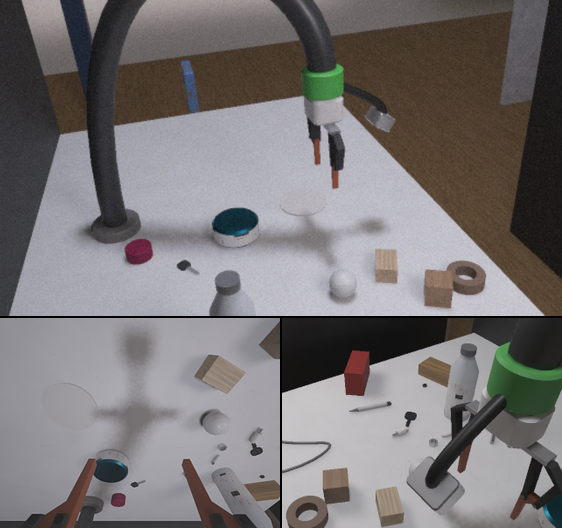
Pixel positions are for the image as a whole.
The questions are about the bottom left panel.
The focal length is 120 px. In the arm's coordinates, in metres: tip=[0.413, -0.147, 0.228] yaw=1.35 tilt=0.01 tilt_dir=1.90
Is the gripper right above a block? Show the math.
Block: at (219, 373)
Where the gripper would land: (138, 405)
Offset right in the picture ≈ 0.112 m
Offset up in the picture ≈ 0.060 m
Picture right, in the arm's axes = (cos(yaw), sin(yaw)) = (cos(1.35), sin(1.35)) = (0.219, 0.976)
Picture up, in the arm's axes = (-sin(yaw), cos(yaw)) = (-0.976, 0.219)
Move = offset right · picture right + offset up · picture up = 0.112 · (0.219, 0.976) + 0.060 · (-0.976, 0.219) = (-0.034, 0.122) m
New position = tip + move = (0.413, -0.147) + (-0.034, 0.122) = (0.379, -0.025) m
Distance to move = √((-0.034)² + 0.122²) = 0.127 m
Lined up (within 0.02 m)? 0.127 ≥ 0.02, so no
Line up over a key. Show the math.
Key: at (137, 484)
Where the gripper would land: (138, 405)
Offset right in the picture ≈ -0.005 m
Offset up in the picture ≈ -0.254 m
Picture right, in the arm's axes = (cos(yaw), sin(yaw)) = (cos(1.35), sin(1.35)) = (0.219, 0.976)
Picture up, in the arm's axes = (-sin(yaw), cos(yaw)) = (-0.976, 0.219)
Move = offset right · picture right + offset up · picture up = -0.005 · (0.219, 0.976) + (-0.254) · (-0.976, 0.219) = (0.247, -0.061) m
New position = tip + move = (0.413, -0.147) + (0.247, -0.061) = (0.660, -0.208) m
Distance to move = √(0.247² + (-0.061)²) = 0.254 m
Already lined up (within 0.02 m)? 0.254 ≥ 0.02, so no
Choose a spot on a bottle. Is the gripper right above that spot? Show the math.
Bottle: at (239, 497)
Where the gripper would land: (138, 405)
Offset right in the picture ≈ 0.220 m
Offset up in the picture ≈ -0.184 m
Picture right, in the arm's axes = (cos(yaw), sin(yaw)) = (cos(1.35), sin(1.35)) = (0.219, 0.976)
Picture up, in the arm's axes = (-sin(yaw), cos(yaw)) = (-0.976, 0.219)
Move = offset right · picture right + offset up · picture up = 0.220 · (0.219, 0.976) + (-0.184) · (-0.976, 0.219) = (0.228, 0.174) m
New position = tip + move = (0.413, -0.147) + (0.228, 0.174) = (0.641, 0.027) m
Distance to move = √(0.228² + 0.174²) = 0.287 m
Lined up (within 0.02 m)? 0.287 ≥ 0.02, so no
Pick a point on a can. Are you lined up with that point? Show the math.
Can: at (111, 466)
Where the gripper would land: (138, 405)
Offset right in the picture ≈ -0.060 m
Offset up in the picture ≈ -0.130 m
Picture right, in the arm's axes = (cos(yaw), sin(yaw)) = (cos(1.35), sin(1.35)) = (0.219, 0.976)
Picture up, in the arm's axes = (-sin(yaw), cos(yaw)) = (-0.976, 0.219)
Move = offset right · picture right + offset up · picture up = -0.060 · (0.219, 0.976) + (-0.130) · (-0.976, 0.219) = (0.114, -0.087) m
New position = tip + move = (0.413, -0.147) + (0.114, -0.087) = (0.527, -0.234) m
Distance to move = √(0.114² + (-0.087)²) = 0.143 m
Lined up (within 0.02 m)? 0.143 ≥ 0.02, so no
